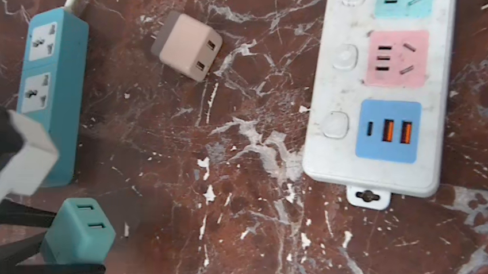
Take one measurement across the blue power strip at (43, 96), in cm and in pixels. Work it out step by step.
Real span ≈ 5.7 cm
Opposite edges: (19, 94), (81, 100)
Apparent span = sqrt((81 - 19)^2 + (100 - 94)^2) = 62 px
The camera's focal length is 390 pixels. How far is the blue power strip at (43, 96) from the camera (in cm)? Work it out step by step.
Distance from the camera = focal length * real span / apparent span = 390 * 5.7 / 62 = 35.9 cm
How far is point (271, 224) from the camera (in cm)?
27.8
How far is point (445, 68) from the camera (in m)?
0.225
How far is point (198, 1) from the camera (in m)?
0.352
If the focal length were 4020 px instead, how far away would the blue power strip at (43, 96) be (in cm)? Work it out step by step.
Distance from the camera = focal length * real span / apparent span = 4020 * 5.7 / 62 = 369.6 cm
